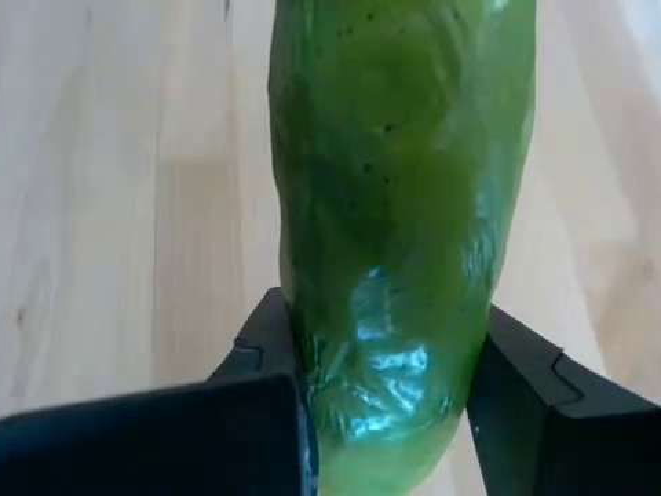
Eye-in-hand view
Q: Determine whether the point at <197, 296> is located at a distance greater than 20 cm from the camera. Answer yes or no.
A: yes
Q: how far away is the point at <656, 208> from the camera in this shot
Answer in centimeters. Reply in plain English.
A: Relative to the camera, the point at <656, 208> sits at a depth of 27.0 cm.
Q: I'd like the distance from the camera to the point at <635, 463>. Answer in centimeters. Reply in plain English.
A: The picture puts the point at <635, 463> at a depth of 4.5 cm.
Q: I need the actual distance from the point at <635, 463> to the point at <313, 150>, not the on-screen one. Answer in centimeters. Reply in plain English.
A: The 3D distance between the point at <635, 463> and the point at <313, 150> comes to 5.7 cm.
